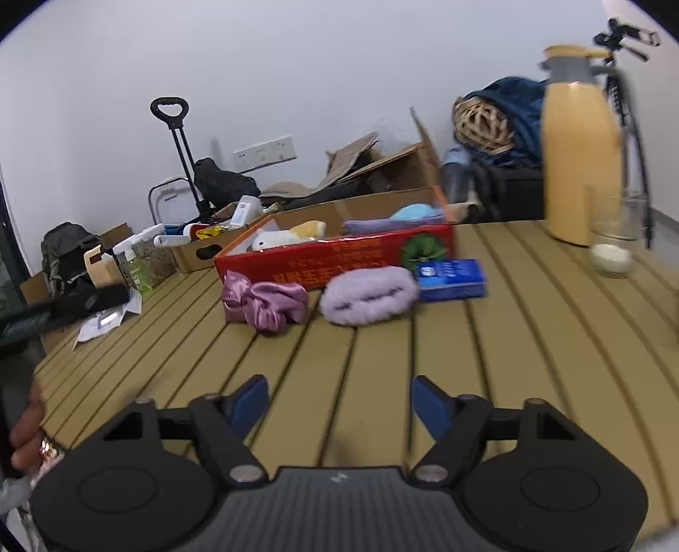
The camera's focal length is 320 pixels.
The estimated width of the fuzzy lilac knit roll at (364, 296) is 59 mm.
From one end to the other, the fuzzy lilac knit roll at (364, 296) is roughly 106 mm.
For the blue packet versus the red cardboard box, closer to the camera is the blue packet.
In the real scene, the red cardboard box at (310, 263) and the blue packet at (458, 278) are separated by 182 mm, point to point.
